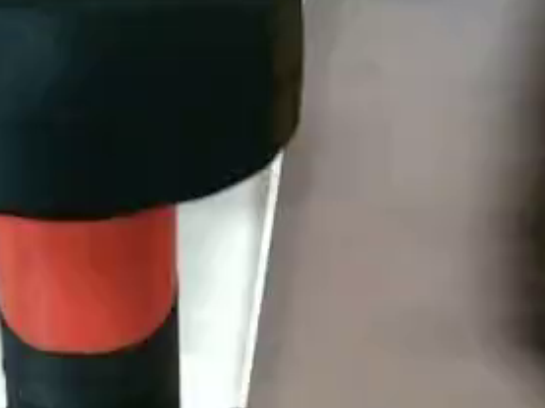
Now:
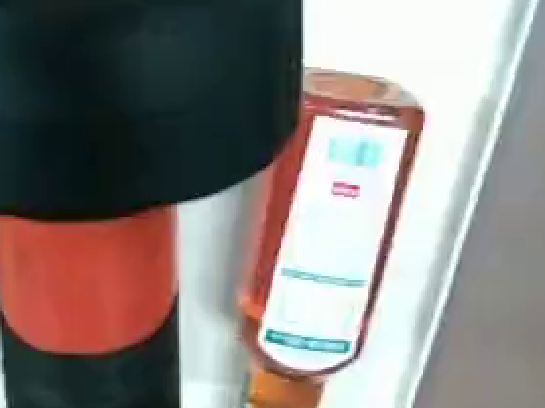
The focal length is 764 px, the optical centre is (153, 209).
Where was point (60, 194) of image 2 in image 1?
on the gripper
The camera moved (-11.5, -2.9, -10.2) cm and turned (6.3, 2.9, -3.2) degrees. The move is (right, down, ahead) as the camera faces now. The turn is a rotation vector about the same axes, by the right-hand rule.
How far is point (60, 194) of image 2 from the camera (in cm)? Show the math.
Same point in image 1: it moves with the camera, so can't triangulate
Estimated depth ≈ 7.9 cm
